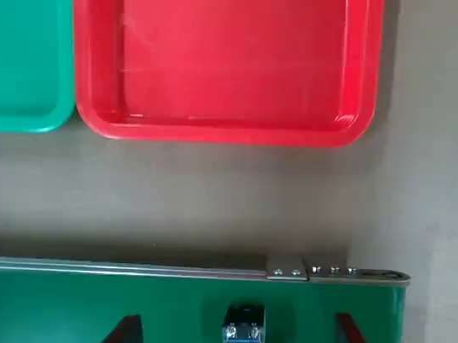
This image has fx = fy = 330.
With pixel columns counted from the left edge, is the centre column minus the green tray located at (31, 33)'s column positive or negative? Positive
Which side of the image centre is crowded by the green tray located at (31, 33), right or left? Left
